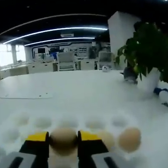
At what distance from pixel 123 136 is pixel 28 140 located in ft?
0.424

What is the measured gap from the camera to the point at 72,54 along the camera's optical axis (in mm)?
2335

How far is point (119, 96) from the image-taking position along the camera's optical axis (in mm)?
349

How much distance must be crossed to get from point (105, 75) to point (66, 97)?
425 millimetres

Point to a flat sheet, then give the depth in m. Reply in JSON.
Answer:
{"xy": [27, 95], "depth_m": 0.342}

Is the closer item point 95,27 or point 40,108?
point 40,108

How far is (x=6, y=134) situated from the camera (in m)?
0.103

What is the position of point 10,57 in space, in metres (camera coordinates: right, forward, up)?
(-4.429, 4.111, 1.798)

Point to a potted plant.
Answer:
(147, 47)

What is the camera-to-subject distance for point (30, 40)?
4861 millimetres

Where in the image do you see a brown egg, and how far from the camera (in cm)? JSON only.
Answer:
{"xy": [62, 140], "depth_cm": 9.1}

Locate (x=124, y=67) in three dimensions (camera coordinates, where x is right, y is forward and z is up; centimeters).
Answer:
(121.7, 251.1, 48.5)

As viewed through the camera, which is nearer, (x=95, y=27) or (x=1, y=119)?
(x=1, y=119)

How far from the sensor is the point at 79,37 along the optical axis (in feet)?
18.365

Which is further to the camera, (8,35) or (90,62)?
(8,35)

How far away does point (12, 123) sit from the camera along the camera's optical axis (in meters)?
0.140

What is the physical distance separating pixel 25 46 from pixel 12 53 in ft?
3.426

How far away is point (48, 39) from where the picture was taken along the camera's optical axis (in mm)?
5186

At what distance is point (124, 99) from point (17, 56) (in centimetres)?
637.2

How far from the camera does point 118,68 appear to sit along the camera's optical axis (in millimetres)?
2642

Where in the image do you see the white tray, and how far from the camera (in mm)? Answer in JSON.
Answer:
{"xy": [40, 121], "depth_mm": 165}
